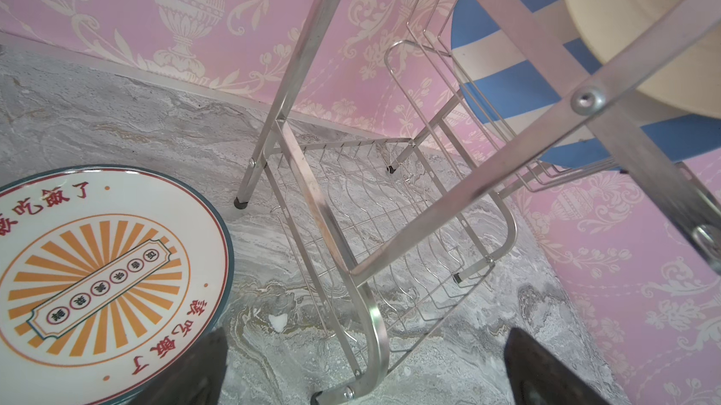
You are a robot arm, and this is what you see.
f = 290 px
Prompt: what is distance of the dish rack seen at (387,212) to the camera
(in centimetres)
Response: 51.5 centimetres.

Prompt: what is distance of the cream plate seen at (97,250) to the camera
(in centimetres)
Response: 25.9 centimetres.

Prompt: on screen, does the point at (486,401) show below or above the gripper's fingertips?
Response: Below.

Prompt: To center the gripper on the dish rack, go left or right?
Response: Right.

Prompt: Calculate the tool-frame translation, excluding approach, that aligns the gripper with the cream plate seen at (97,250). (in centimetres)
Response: 24.2 centimetres to the left; 8.1 centimetres down.

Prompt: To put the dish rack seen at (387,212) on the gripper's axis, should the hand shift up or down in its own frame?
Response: Down.

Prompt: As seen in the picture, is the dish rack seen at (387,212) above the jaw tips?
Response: Yes.

